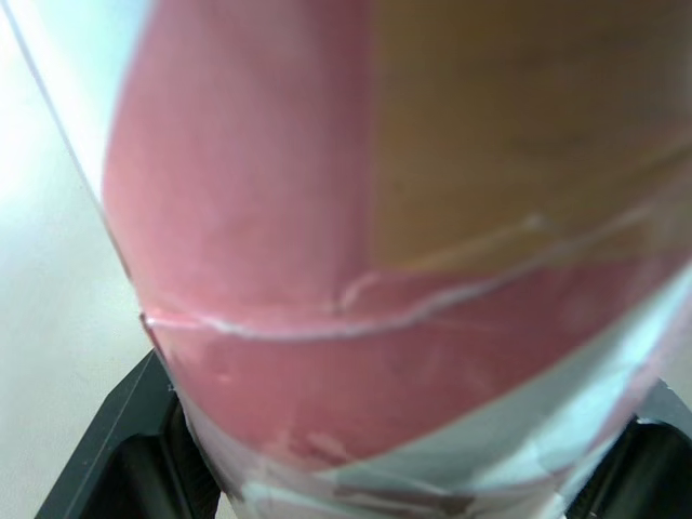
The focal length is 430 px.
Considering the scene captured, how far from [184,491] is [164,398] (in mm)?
16

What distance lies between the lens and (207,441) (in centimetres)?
7.1

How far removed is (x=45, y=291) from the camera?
0.459 ft

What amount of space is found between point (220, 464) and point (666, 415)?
0.073m

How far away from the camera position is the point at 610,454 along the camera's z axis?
0.068 metres

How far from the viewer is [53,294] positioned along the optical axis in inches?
5.48

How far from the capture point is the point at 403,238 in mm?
122

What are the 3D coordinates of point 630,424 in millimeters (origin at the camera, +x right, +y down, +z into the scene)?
(45, 26, 67)

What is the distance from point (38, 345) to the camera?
133 millimetres

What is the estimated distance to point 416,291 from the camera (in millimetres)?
114

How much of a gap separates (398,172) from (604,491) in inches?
3.45

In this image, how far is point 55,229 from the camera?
0.489ft

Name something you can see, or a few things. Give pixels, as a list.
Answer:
- tube [358,248]

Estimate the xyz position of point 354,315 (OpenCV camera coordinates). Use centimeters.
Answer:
(0.2, 1.5, 11.4)
